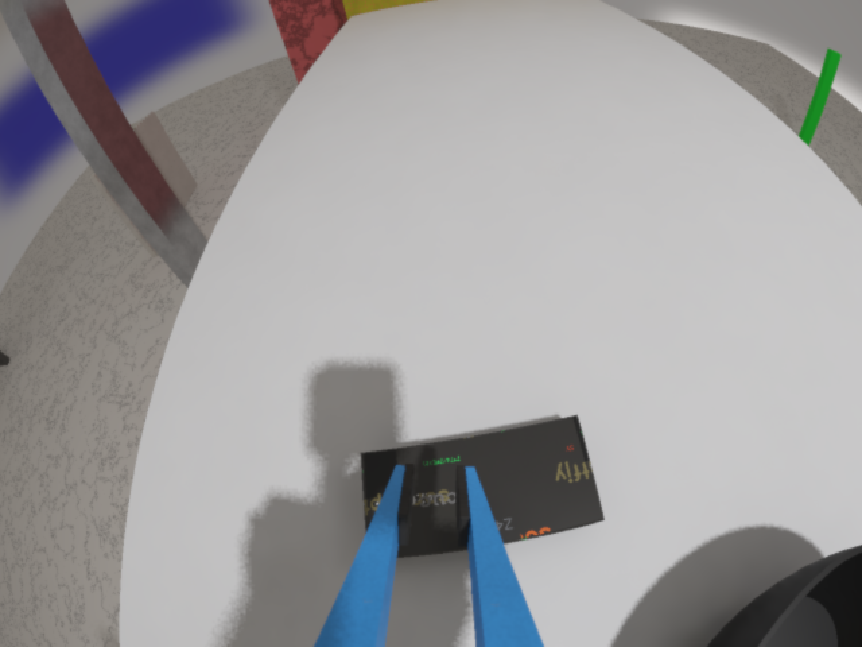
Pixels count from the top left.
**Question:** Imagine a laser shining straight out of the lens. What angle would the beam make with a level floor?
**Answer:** About 55°

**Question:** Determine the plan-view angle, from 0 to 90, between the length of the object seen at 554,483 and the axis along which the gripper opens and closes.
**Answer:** About 8°

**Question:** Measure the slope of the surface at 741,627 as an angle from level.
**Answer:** About 78°

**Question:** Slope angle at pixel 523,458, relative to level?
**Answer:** About 0°

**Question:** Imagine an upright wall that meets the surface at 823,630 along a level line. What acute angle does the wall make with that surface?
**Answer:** About 90°

